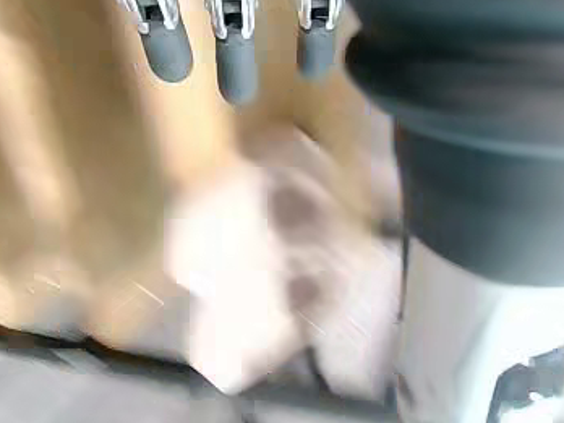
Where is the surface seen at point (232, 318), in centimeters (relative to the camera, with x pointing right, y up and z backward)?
(-3.9, -8.4, -40.6)

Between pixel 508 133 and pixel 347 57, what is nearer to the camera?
pixel 508 133

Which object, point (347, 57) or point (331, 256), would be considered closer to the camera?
point (347, 57)

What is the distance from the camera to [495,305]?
7.1 centimetres

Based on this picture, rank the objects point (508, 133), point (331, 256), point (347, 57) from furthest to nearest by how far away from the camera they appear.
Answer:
point (331, 256), point (347, 57), point (508, 133)

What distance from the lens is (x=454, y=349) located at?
3.11 inches

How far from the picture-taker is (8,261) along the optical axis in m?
0.629

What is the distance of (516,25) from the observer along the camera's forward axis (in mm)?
52

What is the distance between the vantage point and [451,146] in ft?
0.204

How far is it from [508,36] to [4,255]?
0.683 metres

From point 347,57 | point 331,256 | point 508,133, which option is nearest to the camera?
point 508,133

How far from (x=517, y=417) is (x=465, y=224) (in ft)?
0.096

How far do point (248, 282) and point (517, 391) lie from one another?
347mm

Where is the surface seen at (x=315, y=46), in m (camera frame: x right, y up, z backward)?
(0.012, 0.057, -0.164)

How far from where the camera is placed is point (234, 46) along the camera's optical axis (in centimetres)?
16.8

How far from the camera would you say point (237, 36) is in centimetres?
16.2

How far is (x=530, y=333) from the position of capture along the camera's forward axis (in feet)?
0.225

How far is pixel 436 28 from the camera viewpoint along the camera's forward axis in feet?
0.187

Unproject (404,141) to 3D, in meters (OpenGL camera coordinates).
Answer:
(0.018, 0.010, -0.071)

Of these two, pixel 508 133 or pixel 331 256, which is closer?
pixel 508 133

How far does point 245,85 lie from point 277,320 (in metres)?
0.309

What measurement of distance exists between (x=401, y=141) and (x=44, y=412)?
0.921 m
